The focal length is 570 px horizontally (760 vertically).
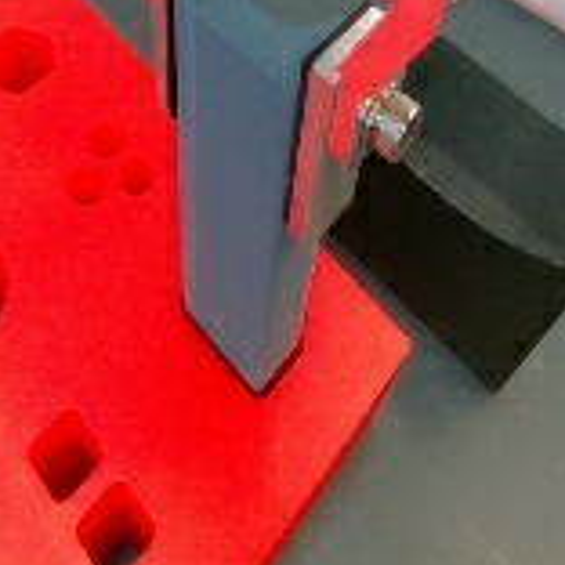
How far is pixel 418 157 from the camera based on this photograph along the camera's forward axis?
0.324 metres

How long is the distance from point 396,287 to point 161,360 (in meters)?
0.132

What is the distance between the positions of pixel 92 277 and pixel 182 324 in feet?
0.118

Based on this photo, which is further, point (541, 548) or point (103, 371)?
point (541, 548)

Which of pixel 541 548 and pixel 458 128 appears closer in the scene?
pixel 541 548

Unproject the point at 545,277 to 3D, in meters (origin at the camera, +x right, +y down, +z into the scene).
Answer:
(0.098, -0.002, 0.225)

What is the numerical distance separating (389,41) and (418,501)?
172 mm

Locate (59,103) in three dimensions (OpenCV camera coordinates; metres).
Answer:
(-0.096, -0.058, 0.233)

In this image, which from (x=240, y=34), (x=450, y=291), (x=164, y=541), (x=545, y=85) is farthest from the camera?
(x=545, y=85)

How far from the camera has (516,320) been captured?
0.243 m

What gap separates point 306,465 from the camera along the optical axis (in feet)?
0.609

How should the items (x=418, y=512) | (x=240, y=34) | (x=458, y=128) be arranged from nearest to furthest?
(x=240, y=34) < (x=418, y=512) < (x=458, y=128)

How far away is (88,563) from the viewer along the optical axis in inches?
6.27

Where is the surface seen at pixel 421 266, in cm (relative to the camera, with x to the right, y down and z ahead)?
(6.2, -0.6, 26.3)

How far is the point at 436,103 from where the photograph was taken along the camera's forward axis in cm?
32.5

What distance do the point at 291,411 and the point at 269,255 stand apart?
63 millimetres

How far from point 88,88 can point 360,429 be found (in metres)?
0.156

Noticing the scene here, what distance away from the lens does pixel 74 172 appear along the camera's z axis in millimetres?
218

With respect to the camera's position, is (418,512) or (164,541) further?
(418,512)

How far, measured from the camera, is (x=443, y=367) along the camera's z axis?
0.271 m

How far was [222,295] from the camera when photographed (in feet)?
0.552

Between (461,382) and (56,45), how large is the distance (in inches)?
8.59

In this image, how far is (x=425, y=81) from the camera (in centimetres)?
32.6
